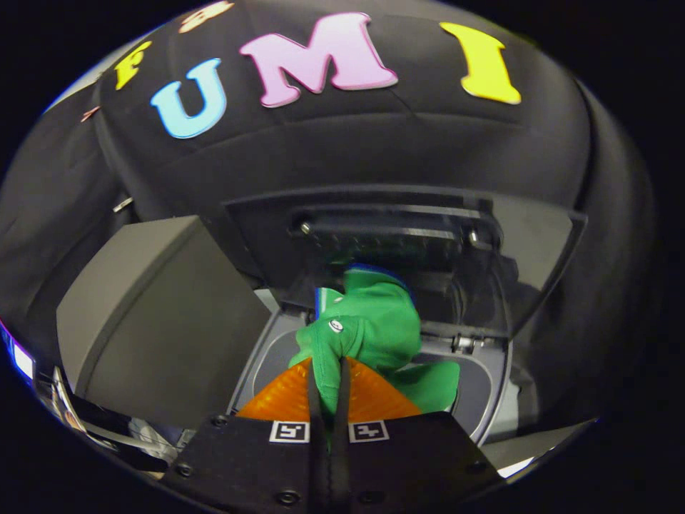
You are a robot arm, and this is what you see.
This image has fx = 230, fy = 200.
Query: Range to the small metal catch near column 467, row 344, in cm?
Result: 29.7
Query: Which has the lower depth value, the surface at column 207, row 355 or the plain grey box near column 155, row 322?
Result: plain grey box near column 155, row 322
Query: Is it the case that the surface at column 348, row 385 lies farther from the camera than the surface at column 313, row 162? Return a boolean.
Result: False
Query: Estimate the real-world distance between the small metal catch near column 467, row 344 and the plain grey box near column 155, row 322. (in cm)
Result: 44.1
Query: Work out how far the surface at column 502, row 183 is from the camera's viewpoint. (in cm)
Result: 47.5
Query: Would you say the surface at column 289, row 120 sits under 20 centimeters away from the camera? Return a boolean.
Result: False
